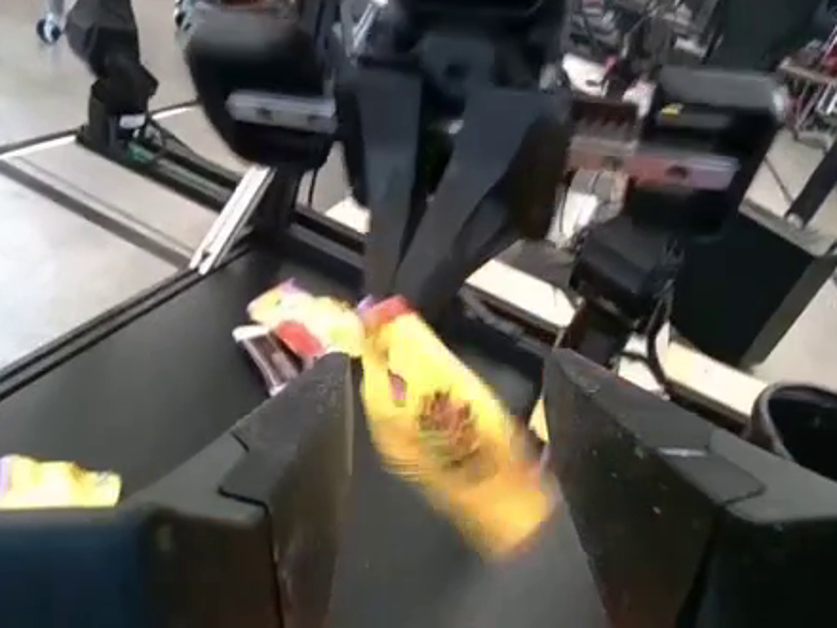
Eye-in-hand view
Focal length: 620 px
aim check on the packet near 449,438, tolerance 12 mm Nope.
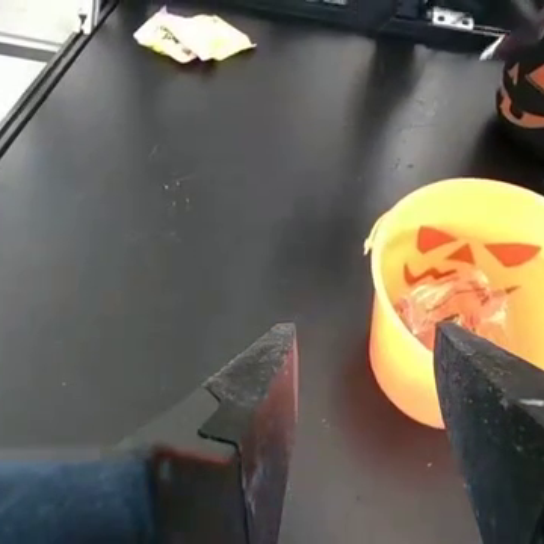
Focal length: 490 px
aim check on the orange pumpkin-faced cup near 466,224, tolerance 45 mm Nope.
